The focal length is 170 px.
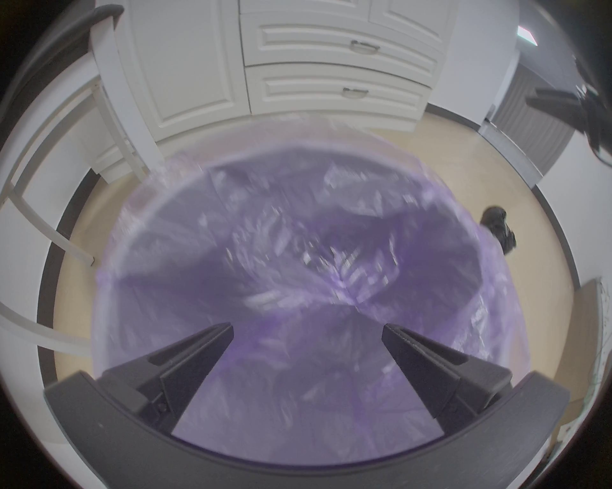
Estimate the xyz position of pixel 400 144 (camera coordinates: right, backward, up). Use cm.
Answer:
(41.6, -59.0, 44.2)

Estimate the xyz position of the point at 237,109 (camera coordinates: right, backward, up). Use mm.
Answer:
(-246, -464, 490)

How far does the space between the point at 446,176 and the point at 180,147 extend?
3.561 feet

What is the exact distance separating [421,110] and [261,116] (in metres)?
0.743

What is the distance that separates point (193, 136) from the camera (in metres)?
0.500

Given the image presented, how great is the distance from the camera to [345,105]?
1.736 ft

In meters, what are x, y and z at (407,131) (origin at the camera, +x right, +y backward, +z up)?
(0.533, -0.670, 0.598)

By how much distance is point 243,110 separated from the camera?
0.473m

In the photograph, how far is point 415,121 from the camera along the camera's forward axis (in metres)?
0.609

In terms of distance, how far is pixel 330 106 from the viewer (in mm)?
526

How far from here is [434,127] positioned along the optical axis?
81.3cm

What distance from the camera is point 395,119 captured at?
0.608 metres

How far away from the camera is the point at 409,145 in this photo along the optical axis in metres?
0.599

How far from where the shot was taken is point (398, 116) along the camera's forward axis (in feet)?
1.910
